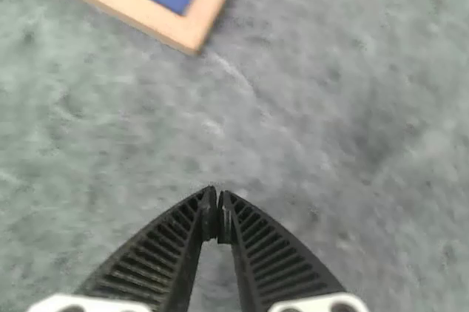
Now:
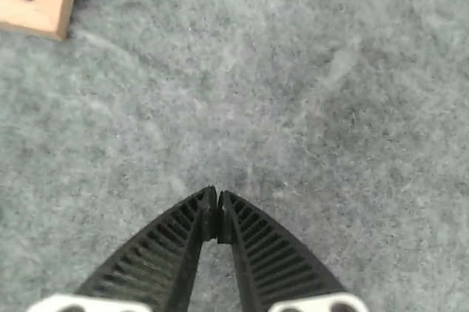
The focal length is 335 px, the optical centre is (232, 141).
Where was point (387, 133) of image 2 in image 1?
[452, 217]
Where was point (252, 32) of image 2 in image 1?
[356, 91]
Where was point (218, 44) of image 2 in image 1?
[324, 95]
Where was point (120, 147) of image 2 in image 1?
[214, 165]
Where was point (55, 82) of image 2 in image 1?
[175, 92]
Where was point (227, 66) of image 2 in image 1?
[326, 116]
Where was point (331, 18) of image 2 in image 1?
[429, 98]
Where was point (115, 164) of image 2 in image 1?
[206, 180]
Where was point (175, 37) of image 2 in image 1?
[288, 79]
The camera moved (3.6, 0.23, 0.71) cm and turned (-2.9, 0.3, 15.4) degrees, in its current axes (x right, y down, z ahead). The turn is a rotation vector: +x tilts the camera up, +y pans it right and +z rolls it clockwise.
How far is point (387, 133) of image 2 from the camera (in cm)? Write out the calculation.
Match in image 1: (452, 217)
Lens distortion: small
Without the rotation = (452, 217) rotated by (2.9, -0.3, -15.4) degrees = (458, 139)
Shift in x = 458 − 387 = 71 px
Pixels from centre = 458 − 232 = 226 px
Depth = (focal length × move right − pixels from centre × move ahead) / shift = (335 × 3.6 − 226 × 0.71) / 71 = (1206 − 160.46) / 71 = 1045.54 / 71 = 14.7 cm
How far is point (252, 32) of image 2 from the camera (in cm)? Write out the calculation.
Match in image 1: (356, 91)
Lens distortion: small
Without the rotation = (356, 91) rotated by (2.9, -0.3, -15.4) degrees = (335, 42)
Shift in x = 335 − 252 = 83 px
Pixels from centre = 335 − 232 = 103 px
Depth = (focal length × move right − pixels from centre × move ahead) / shift = (335 × 3.6 − 103 × 0.71) / 83 = (1206 − 73.13) / 83 = 1132.87 / 83 = 13.6 cm
